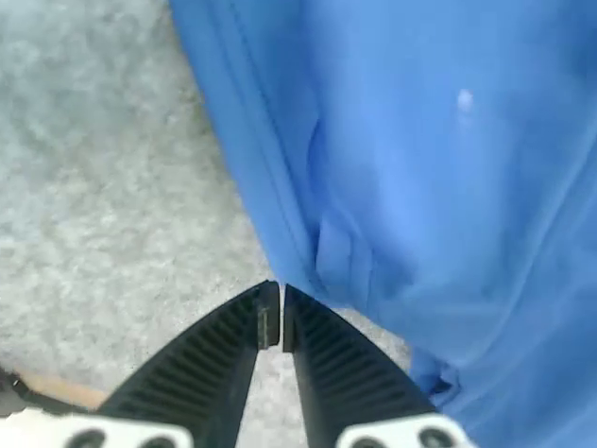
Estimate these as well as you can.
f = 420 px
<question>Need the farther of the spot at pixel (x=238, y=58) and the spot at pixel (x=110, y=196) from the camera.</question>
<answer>the spot at pixel (x=110, y=196)</answer>
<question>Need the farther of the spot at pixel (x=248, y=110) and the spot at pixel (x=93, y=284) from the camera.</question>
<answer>the spot at pixel (x=93, y=284)</answer>
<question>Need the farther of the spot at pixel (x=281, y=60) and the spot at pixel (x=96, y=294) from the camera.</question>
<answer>the spot at pixel (x=96, y=294)</answer>
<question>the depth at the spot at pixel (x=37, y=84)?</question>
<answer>0.123m</answer>
